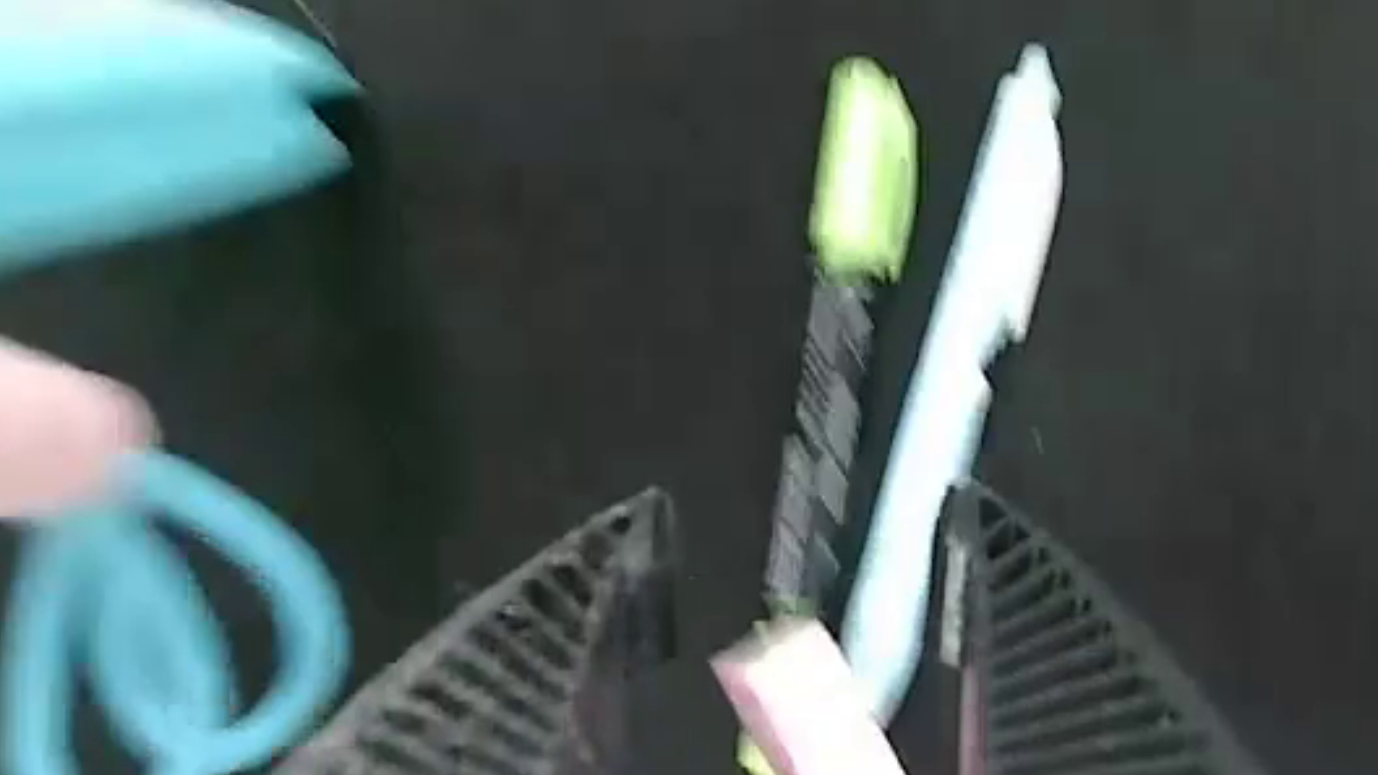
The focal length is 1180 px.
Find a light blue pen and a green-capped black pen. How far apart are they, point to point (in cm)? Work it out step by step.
Light blue pen: at (972, 356), depth: about 23.5 cm
Green-capped black pen: at (836, 330), depth: about 23.4 cm
Difference in the image plane: about 2.8 cm
Depth difference = 23.5 - 23.4 = 0.1 cm
Distance = sqrt(difference in the image plane^2 + depth difference^2) = sqrt(2.8^2 + 0.1^2) = 2.8 cm
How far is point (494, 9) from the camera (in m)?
0.245
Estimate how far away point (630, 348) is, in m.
0.230
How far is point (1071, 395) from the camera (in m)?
0.236
